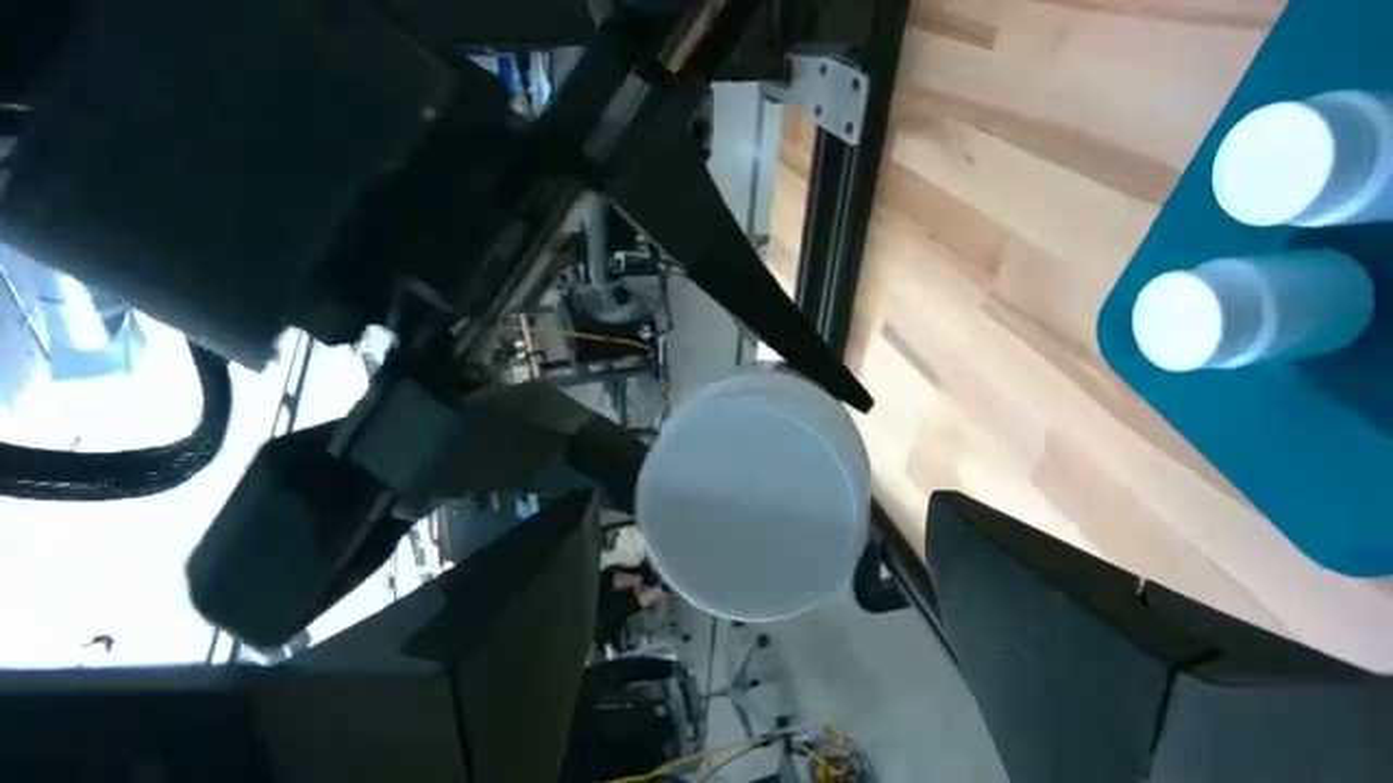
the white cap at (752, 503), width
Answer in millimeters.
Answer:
36
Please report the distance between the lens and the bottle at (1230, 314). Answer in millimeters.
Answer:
234
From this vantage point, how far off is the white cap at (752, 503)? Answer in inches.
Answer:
4.3
